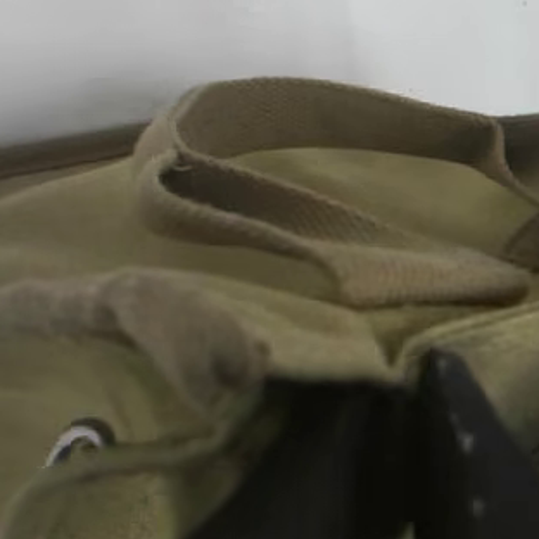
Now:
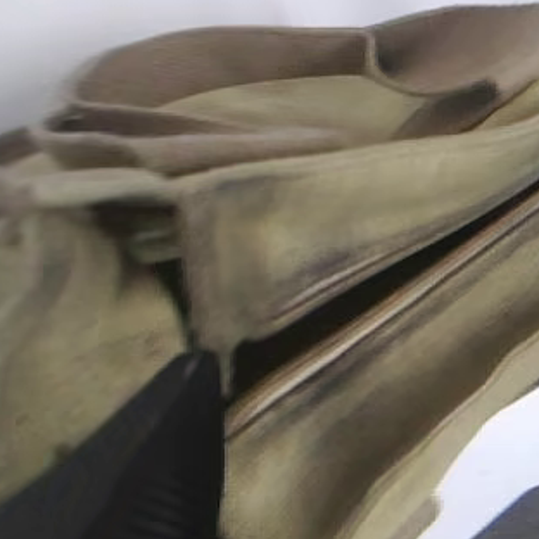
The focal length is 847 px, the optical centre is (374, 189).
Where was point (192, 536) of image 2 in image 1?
on the gripper
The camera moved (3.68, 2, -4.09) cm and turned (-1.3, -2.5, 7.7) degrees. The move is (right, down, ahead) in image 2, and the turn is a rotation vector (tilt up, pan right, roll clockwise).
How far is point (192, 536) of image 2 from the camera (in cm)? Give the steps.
Same point in image 1: it moves with the camera, so can't triangulate
Depth ≈ 10.4 cm
